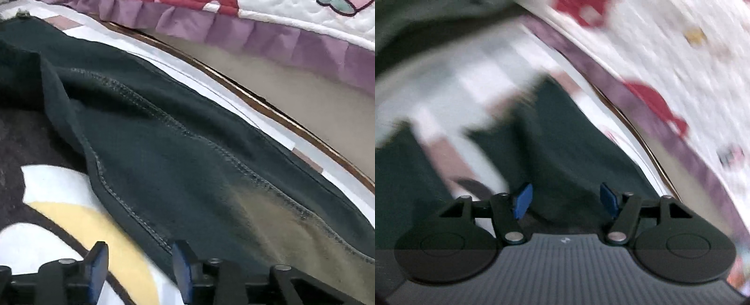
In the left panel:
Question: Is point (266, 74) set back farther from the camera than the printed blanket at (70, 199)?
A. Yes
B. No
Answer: A

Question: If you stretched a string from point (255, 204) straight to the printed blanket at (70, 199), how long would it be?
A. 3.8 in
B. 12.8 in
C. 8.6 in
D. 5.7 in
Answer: D

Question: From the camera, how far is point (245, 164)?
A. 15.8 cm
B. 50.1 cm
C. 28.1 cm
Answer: C

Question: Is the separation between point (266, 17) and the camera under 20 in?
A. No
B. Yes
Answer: B

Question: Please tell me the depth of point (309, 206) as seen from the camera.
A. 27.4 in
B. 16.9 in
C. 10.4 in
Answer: C

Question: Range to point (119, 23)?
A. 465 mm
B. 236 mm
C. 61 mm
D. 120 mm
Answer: A

